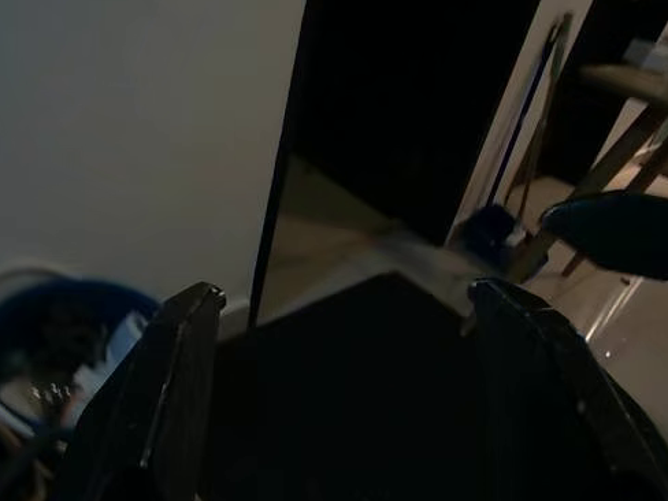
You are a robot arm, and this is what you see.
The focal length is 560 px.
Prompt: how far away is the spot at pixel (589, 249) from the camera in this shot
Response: 19.4cm

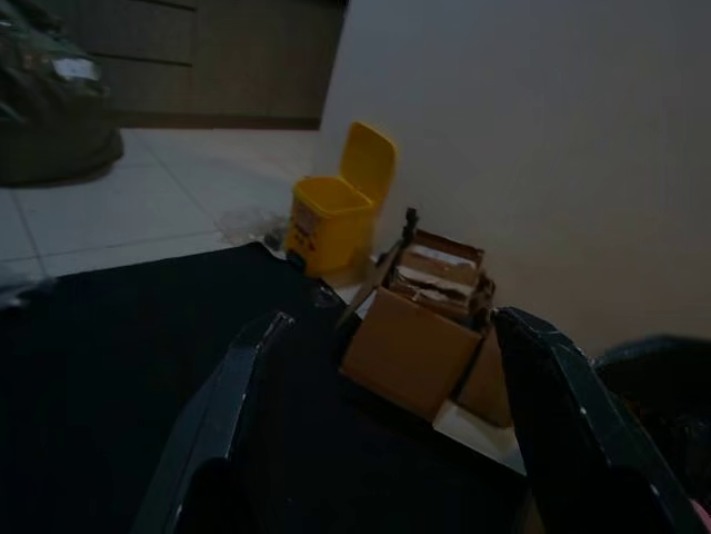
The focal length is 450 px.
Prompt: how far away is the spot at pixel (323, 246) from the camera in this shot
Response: 124.6cm

